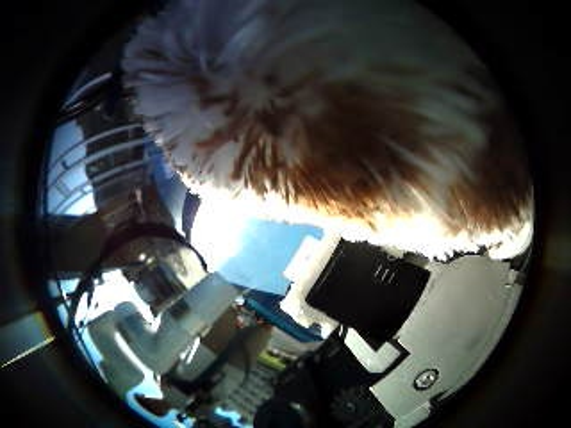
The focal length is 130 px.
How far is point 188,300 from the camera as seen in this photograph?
0.215 m

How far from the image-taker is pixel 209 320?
21.6 cm
